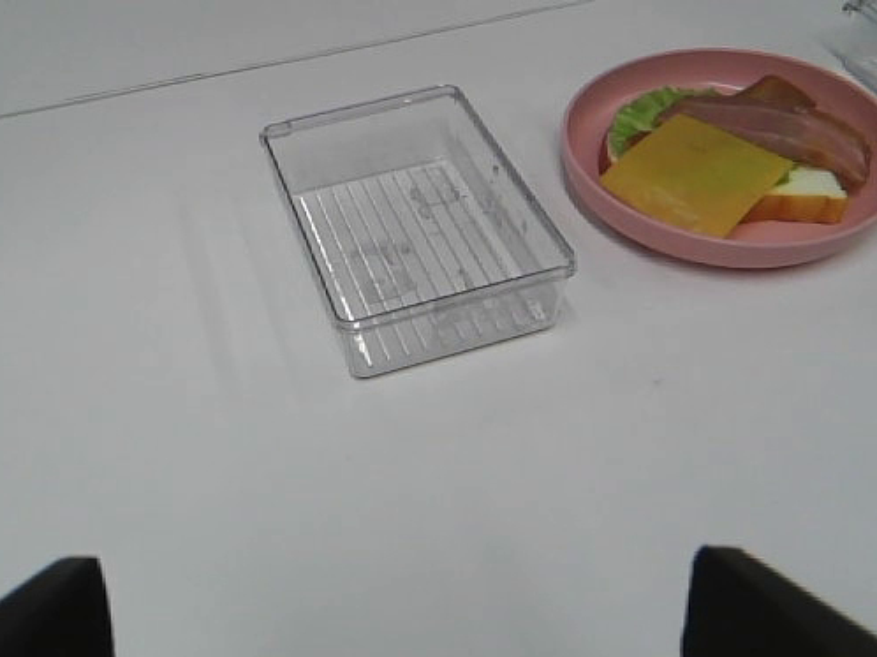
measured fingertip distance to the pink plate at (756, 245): 437 millimeters
